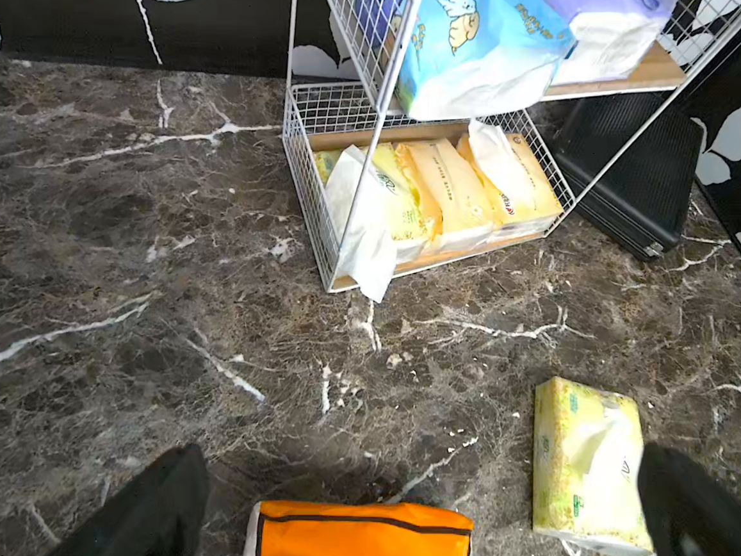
Question: Is the gap between the fingertips and the light blue pack smaller than 100 mm?
Answer: No.

